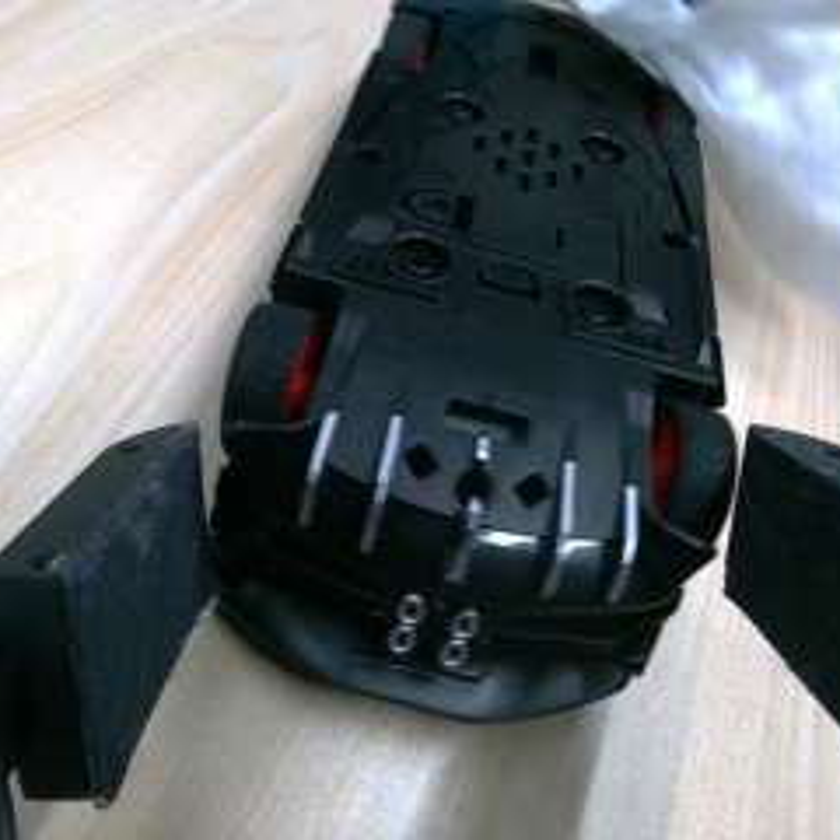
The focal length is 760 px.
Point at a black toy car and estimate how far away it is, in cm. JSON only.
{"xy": [477, 481], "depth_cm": 8.3}
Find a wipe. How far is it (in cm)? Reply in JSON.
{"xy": [817, 138], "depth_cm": 14.8}
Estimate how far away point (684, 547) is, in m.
0.083
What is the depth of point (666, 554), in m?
0.084
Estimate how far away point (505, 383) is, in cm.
8.9
